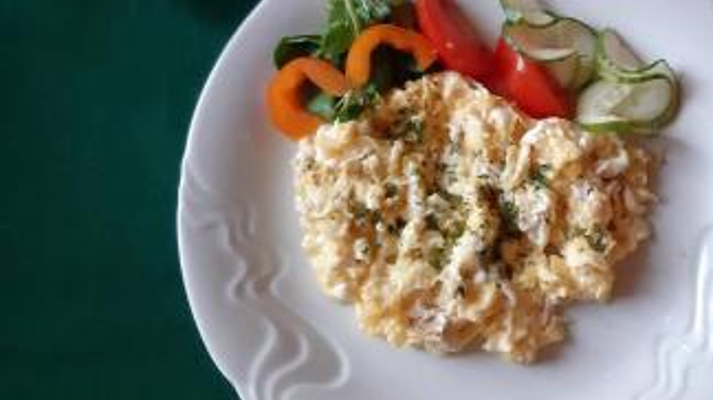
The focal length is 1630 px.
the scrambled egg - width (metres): 0.17
